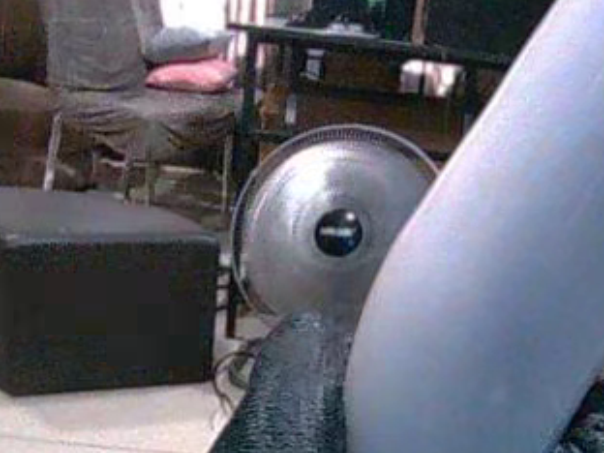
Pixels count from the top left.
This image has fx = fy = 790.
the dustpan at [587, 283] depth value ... 63 millimeters.
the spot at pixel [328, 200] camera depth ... 1382 millimeters.
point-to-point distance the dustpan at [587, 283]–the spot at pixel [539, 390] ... 10 millimeters.
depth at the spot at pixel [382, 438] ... 69 millimeters.
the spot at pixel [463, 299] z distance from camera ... 66 millimeters.
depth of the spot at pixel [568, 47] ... 66 millimeters.
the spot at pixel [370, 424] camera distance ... 70 millimeters.
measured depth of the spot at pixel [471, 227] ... 67 millimeters.
